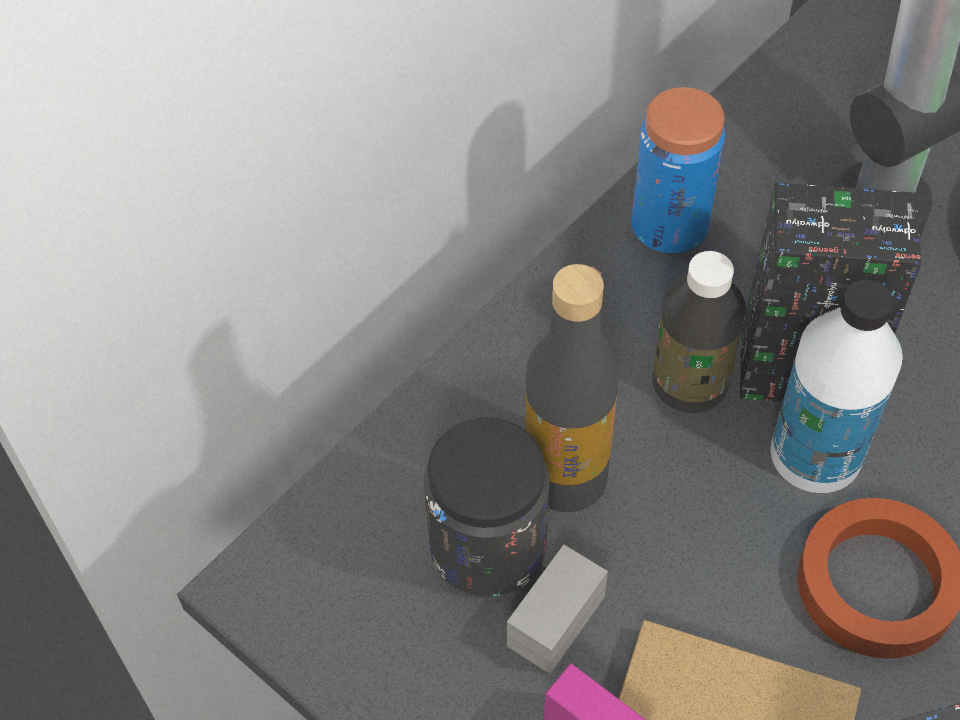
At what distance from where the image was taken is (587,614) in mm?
1003

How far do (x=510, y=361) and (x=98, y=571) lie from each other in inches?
15.25

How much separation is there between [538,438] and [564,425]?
36 mm

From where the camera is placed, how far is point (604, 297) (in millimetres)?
1165

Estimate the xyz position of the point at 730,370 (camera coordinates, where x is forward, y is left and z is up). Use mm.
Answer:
(1080, -181, -8)

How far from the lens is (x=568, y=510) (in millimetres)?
1059

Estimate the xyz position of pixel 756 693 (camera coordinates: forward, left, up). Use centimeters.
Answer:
(96.3, -17.8, -21.5)

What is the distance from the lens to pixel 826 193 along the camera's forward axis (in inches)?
38.93

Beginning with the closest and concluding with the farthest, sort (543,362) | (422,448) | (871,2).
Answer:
(543,362)
(422,448)
(871,2)

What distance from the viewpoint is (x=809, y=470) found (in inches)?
41.11

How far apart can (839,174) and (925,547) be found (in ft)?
1.061

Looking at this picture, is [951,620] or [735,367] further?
[735,367]

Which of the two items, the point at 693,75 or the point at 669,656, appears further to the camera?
the point at 693,75

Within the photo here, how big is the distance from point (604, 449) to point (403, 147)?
0.349 meters

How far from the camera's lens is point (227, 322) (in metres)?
1.162

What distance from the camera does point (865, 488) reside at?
3.502 feet

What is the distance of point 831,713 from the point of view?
3.131ft
